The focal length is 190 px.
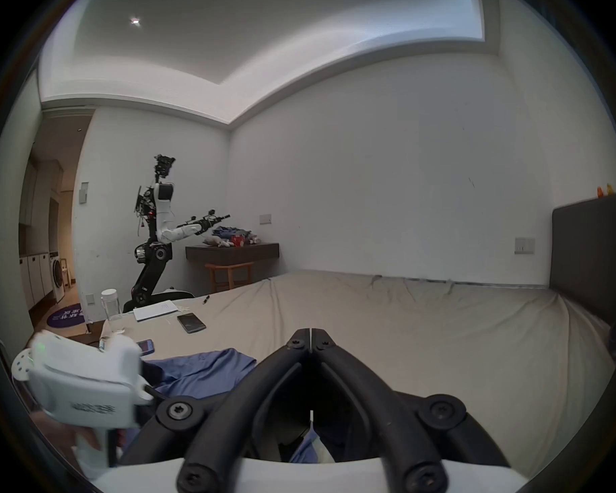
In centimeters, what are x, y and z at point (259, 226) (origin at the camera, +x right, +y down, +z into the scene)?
(-51.7, -21.7, 198.1)

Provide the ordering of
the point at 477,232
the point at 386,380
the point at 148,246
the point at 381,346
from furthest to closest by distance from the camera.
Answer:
the point at 148,246
the point at 477,232
the point at 381,346
the point at 386,380

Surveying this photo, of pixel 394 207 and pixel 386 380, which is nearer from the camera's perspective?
pixel 386 380

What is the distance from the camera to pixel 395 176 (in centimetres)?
116.3

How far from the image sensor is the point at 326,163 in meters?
1.47

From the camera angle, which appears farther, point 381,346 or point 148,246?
point 148,246

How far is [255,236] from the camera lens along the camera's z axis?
186.1 cm

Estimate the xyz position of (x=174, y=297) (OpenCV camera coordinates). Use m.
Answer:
(-1.160, 0.436, 1.360)

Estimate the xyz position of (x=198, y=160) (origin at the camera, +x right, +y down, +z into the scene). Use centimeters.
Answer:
(-134.1, -105.8, 195.1)

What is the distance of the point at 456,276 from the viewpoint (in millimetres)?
957

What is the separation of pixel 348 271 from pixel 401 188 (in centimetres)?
71.7

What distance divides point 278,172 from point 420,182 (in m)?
1.29

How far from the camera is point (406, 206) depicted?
113.9 centimetres

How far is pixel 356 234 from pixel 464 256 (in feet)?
2.54

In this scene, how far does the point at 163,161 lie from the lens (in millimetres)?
1164

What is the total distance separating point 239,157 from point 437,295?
245.1 centimetres

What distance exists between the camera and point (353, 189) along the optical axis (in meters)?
1.36

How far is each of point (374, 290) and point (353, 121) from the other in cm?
128.5

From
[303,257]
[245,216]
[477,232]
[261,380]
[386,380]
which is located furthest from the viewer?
[245,216]

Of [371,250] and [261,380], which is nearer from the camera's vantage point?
[261,380]

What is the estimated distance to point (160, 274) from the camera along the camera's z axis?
3.846 feet

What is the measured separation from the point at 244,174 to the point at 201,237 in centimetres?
90.4

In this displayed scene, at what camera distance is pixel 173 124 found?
1591mm
